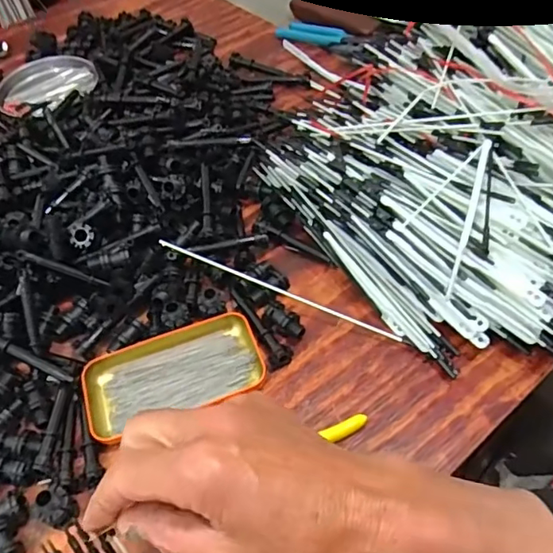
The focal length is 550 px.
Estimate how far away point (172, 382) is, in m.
0.447
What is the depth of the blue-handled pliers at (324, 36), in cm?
75.9
